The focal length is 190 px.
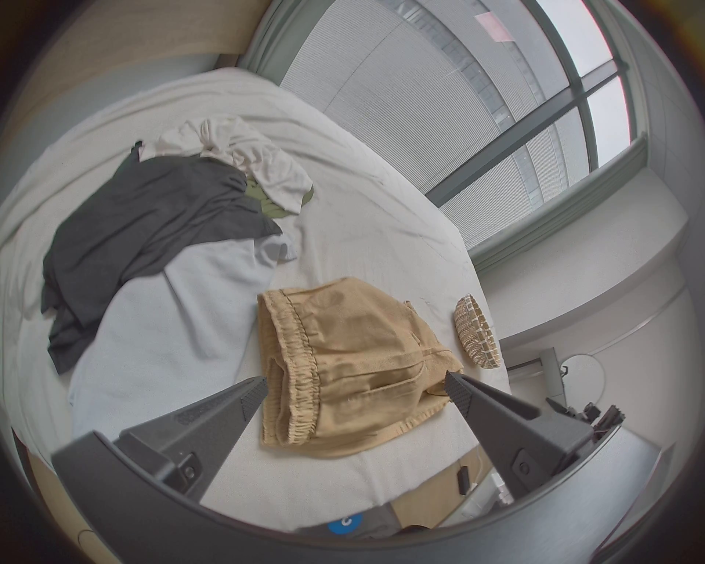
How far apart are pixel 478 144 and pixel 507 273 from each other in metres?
1.302

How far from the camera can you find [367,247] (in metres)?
0.466

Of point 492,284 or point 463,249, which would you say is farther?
point 492,284

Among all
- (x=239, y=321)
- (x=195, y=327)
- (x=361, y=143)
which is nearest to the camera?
(x=195, y=327)

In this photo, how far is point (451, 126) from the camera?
955 mm

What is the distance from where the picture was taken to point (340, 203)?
1.574 feet

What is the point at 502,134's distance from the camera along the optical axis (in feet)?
3.001

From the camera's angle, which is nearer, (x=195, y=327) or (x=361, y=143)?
(x=195, y=327)

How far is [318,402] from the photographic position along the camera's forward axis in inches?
6.62

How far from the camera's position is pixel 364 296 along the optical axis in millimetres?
248

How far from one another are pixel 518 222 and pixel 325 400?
6.682 ft

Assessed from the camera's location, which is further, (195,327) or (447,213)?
(447,213)

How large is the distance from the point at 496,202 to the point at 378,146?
1.072m

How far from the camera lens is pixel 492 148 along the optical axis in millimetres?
983

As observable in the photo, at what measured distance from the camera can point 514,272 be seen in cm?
158.2

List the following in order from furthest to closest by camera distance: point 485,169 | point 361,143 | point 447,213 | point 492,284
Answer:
point 492,284
point 447,213
point 485,169
point 361,143

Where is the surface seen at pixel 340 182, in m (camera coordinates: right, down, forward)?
(-0.033, -0.300, 0.531)

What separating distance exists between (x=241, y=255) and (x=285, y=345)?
142 millimetres

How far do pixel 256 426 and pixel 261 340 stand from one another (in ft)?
0.349

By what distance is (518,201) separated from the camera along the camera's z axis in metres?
1.222

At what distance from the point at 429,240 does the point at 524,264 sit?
1578mm

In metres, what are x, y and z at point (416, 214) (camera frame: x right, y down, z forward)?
(0.318, -0.330, 0.866)

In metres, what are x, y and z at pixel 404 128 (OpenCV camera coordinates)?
(0.346, -0.998, 1.004)
